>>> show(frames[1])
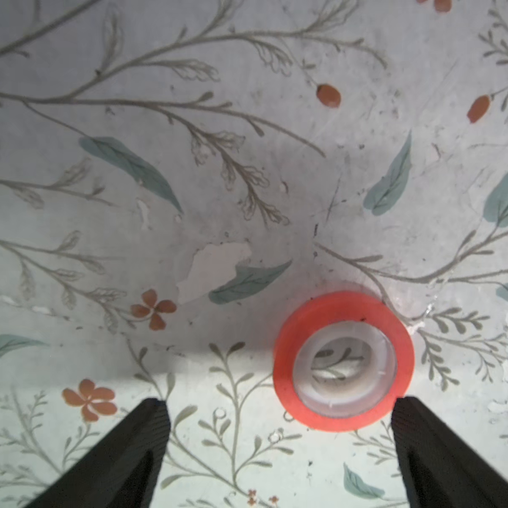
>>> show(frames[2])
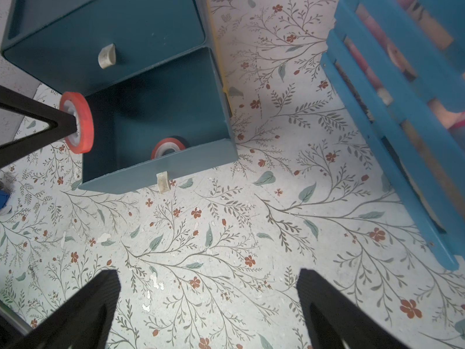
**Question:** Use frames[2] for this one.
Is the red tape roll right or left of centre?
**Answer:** left

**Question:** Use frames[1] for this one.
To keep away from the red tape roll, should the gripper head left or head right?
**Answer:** left

